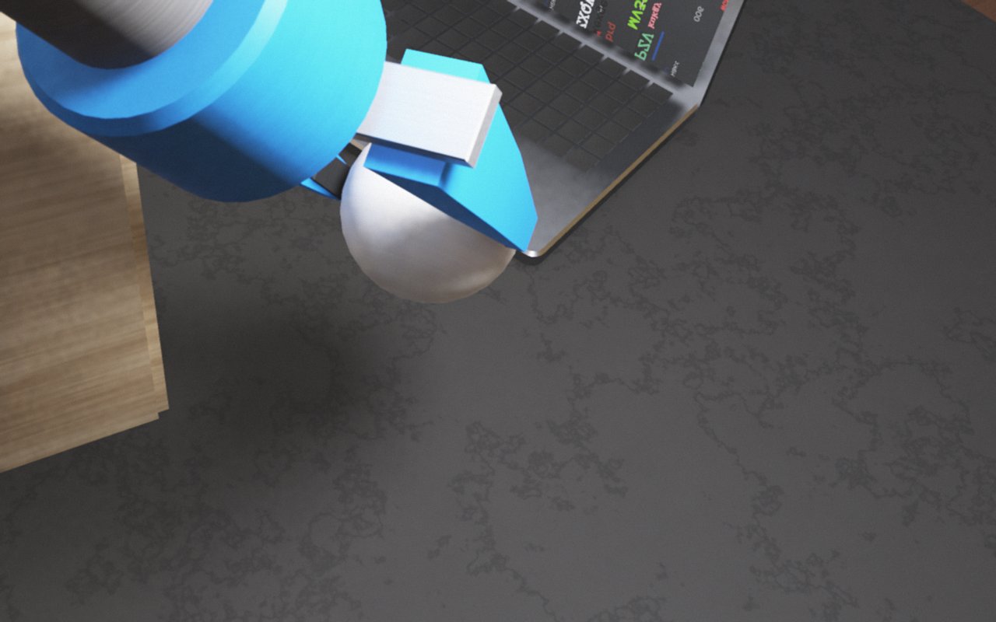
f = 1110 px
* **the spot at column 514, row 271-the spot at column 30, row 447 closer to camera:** The spot at column 30, row 447
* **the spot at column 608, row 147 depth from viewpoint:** 710 mm
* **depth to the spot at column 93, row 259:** 447 mm
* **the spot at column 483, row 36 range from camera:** 766 mm
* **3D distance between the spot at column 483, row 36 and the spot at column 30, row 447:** 413 mm
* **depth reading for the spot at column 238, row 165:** 261 mm
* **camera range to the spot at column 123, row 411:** 529 mm
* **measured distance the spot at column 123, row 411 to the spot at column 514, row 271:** 233 mm
